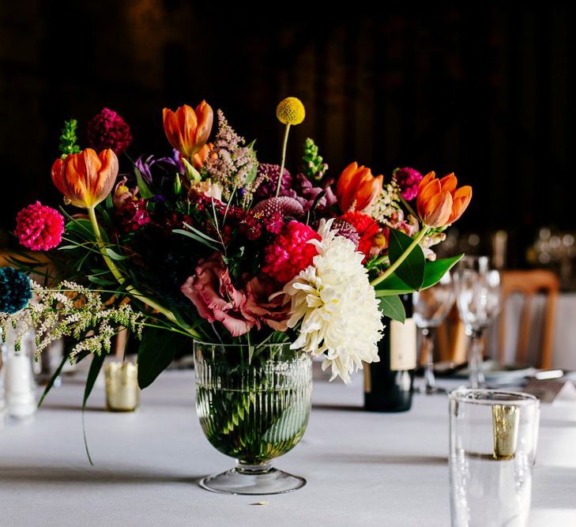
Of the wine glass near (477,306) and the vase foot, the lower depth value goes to the vase foot.
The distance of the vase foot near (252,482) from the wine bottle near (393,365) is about 0.5 m.
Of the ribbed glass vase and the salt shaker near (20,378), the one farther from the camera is the salt shaker.
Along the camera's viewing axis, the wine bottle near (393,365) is 2.0 m out.
